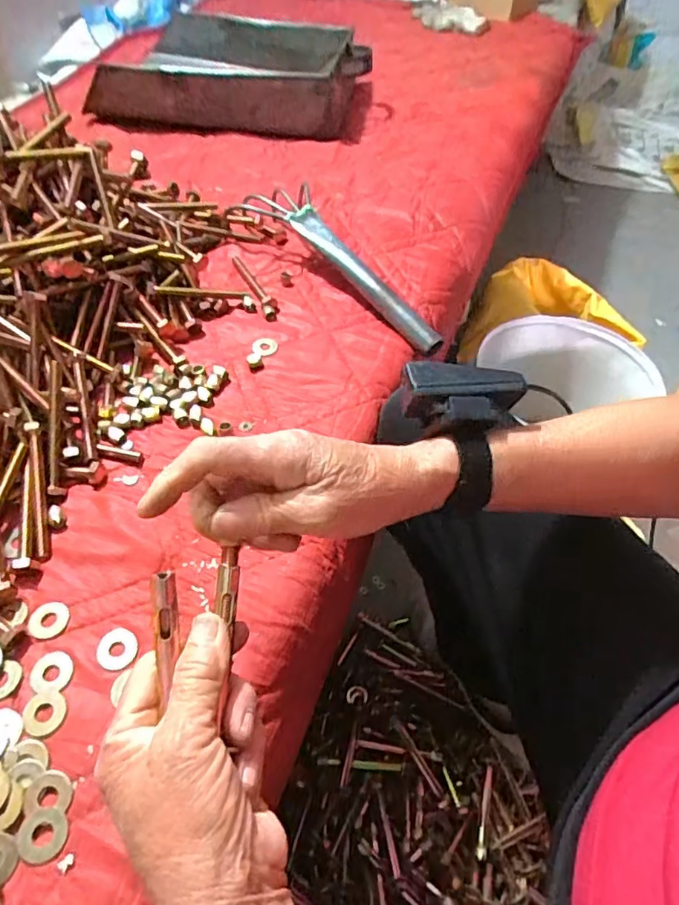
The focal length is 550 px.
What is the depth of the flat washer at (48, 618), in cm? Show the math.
Opposite edges: (28, 621), (69, 621)
Real span ≈ 2.7 cm
Span in the image = 69 - 28 = 41 px
Depth = focal length × real span / span in the image = 550 × 2.7 / 41 = 36.2 cm
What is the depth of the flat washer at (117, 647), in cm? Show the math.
Opposite edges: (117, 627), (117, 671)
Real span ≈ 2.8 cm
Span in the image = 671 - 627 = 44 px
Depth = focal length × real span / span in the image = 550 × 2.8 / 44 = 35.0 cm
